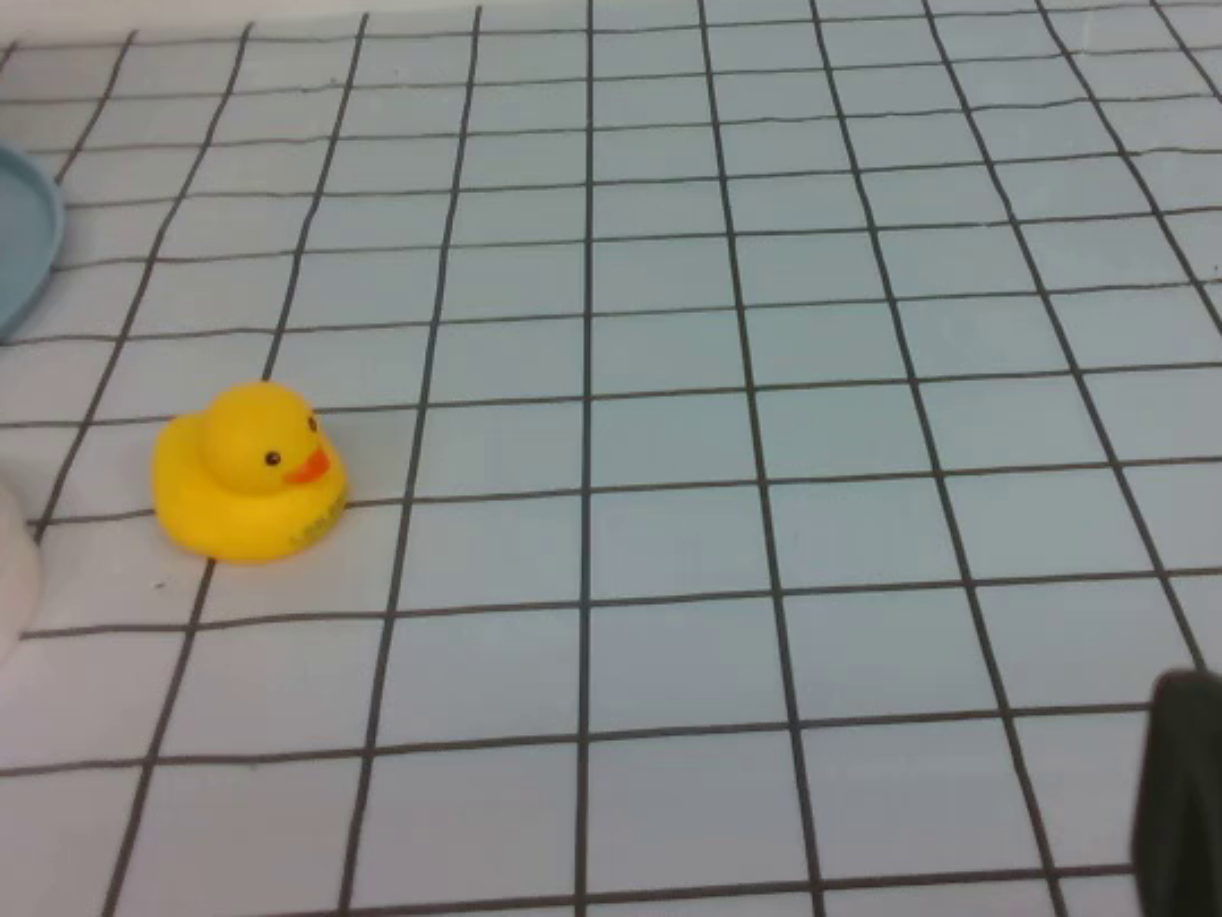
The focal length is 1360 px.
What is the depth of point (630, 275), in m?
0.380
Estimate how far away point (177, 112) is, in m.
0.445
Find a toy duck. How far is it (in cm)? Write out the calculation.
Pixel: (245, 469)
Opposite edges: (164, 524), (325, 436)
Span in pixels = √((325 − 164)² + (524 − 436)²) = 183 px
Actual span ≈ 4.0 cm
Depth = focal length × actual span ÷ span in pixels = 1360 × 4.0 ÷ 183 = 29.7 cm
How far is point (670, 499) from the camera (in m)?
0.316
